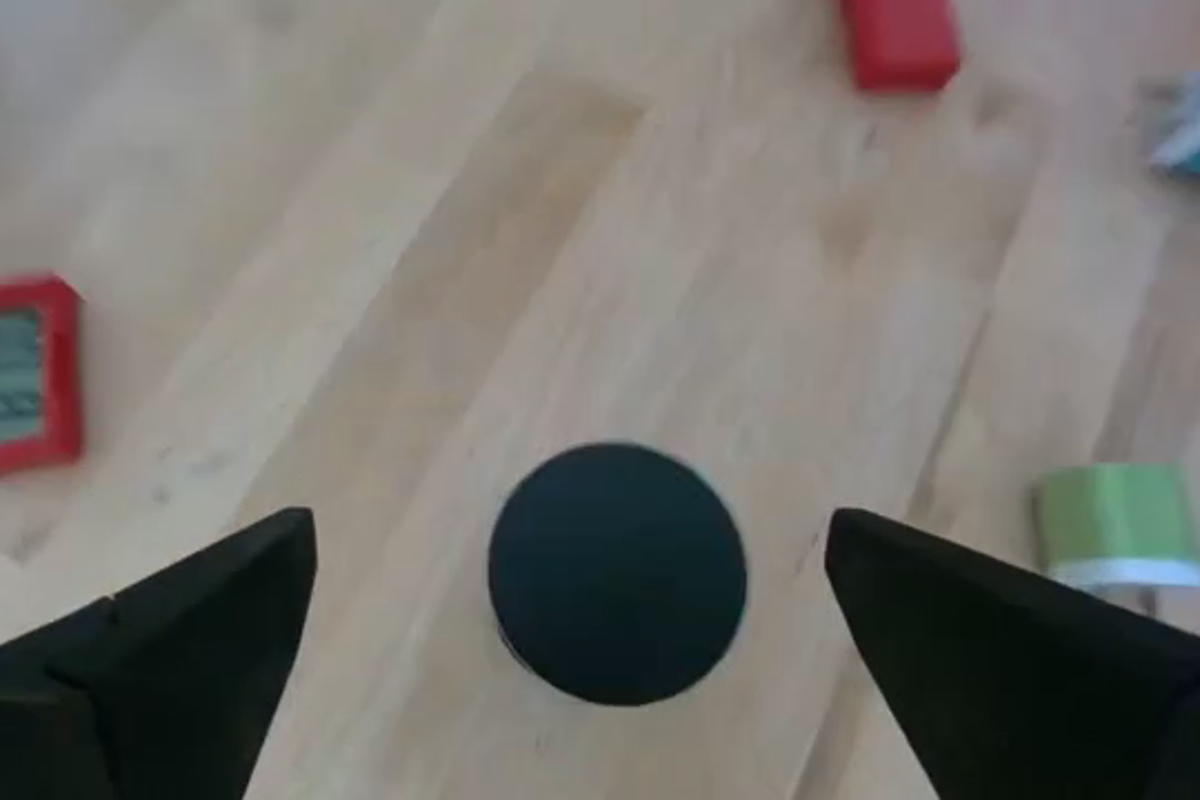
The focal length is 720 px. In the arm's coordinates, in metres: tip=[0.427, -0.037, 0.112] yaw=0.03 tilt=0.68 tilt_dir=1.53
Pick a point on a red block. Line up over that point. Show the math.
Red block: at (905, 52)
Going straight down, the gripper lands at: (559, 545)
Gap right in the picture ≈ 0.138 m
Gap up in the picture ≈ 0.184 m
Picture right, in the arm's axes = (cos(yaw), sin(yaw)) = (cos(0.03), sin(0.03)) = (1.000, 0.030)
Picture up, in the arm's axes = (-sin(yaw), cos(yaw)) = (-0.030, 1.000)
Move = gap right × picture right + gap up × picture up = 0.138 × (1.000, 0.030) + 0.184 × (-0.030, 1.000) = (0.132, 0.188) m
Target = tip + move = (0.427, -0.037) + (0.132, 0.188) = (0.559, 0.151) m
Length of the move = √(0.132² + 0.188²) = 0.230 m
Lined up already (within 0.02 m)? 0.230 ≥ 0.02, so no
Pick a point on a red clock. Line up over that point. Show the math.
Red clock: at (16, 396)
Going straight down, the gripper lands at: (559, 545)
Gap right in the picture ≈ -0.156 m
Gap up in the picture ≈ 0.058 m
Picture right, in the arm's axes = (cos(yaw), sin(yaw)) = (cos(0.03), sin(0.03)) = (1.000, 0.030)
Picture up, in the arm's axes = (-sin(yaw), cos(yaw)) = (-0.030, 1.000)
Move = gap right × picture right + gap up × picture up = -0.156 × (1.000, 0.030) + 0.058 × (-0.030, 1.000) = (-0.158, 0.053) m
Target = tip + move = (0.427, -0.037) + (-0.158, 0.053) = (0.269, 0.016) m
Length of the move = √((-0.158)² + 0.053²) = 0.167 m
Lined up already (within 0.02 m)? 0.167 ≥ 0.02, so no
